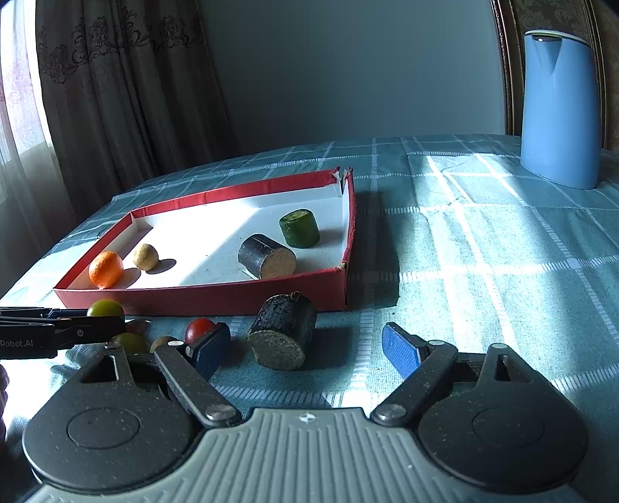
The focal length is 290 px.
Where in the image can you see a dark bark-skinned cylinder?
(281, 333)

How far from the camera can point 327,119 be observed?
1.096 m

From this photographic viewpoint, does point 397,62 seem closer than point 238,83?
Yes

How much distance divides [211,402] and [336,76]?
1.187 m

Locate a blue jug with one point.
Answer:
[558,108]

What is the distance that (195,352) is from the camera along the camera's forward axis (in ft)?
0.311

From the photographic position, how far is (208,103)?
120.3cm

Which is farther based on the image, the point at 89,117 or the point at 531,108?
the point at 89,117

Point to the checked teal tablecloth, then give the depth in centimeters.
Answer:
(483,252), 20.5 centimeters

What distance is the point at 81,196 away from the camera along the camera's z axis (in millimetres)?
773

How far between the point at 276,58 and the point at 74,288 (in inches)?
46.18

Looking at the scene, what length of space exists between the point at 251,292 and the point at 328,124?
1.099 m

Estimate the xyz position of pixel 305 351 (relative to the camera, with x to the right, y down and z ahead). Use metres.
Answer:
(-0.001, 0.050, 0.151)

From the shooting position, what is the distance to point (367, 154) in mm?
477

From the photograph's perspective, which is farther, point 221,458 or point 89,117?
point 89,117

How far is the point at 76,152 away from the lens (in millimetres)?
737

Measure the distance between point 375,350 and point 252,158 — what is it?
572mm

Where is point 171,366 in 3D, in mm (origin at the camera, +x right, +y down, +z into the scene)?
(-40, 32, 75)

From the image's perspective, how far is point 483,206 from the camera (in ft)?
0.862

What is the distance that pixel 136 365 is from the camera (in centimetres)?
7.7
